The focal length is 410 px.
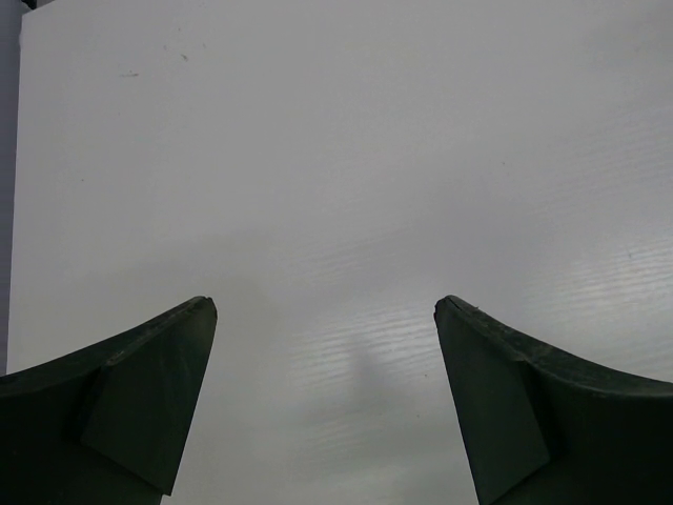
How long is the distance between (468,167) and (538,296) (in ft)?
0.290

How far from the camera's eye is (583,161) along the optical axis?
24.0 cm

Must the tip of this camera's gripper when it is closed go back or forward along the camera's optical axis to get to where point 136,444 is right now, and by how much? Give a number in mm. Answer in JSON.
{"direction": "back", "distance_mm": 56}

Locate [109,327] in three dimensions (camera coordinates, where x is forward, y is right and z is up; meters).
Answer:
(0.301, -0.169, -0.051)

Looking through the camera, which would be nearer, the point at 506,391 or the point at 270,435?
the point at 506,391

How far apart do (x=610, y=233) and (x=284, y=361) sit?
20.4 cm

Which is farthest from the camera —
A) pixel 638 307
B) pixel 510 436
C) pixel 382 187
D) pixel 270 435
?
pixel 382 187

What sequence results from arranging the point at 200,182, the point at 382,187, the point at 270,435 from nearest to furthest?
1. the point at 270,435
2. the point at 382,187
3. the point at 200,182

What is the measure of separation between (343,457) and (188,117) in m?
0.276

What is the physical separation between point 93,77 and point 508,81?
0.357m

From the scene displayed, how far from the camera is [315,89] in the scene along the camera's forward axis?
11.94 inches

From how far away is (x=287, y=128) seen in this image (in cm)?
30.1

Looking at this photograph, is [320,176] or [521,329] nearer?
[521,329]

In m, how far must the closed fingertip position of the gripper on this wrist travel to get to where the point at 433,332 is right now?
0.111

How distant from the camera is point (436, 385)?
0.758 ft

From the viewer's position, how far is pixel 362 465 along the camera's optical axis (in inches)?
9.10

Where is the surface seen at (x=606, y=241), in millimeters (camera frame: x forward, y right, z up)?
(226, 148, 9)

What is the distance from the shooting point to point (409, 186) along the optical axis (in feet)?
0.869

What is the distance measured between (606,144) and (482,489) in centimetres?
21.9

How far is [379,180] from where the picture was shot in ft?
0.891

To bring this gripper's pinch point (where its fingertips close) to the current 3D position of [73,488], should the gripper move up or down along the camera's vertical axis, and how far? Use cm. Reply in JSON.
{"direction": "down", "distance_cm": 2.6}

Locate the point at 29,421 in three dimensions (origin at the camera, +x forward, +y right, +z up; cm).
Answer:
(6.2, -4.7, -2.5)

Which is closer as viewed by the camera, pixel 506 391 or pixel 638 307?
pixel 506 391

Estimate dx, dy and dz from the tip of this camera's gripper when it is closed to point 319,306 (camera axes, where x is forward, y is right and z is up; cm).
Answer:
(11.2, -0.7, -1.4)

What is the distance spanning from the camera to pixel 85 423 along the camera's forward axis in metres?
0.076

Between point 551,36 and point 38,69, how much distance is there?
0.454 metres

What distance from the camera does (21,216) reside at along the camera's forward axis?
355mm
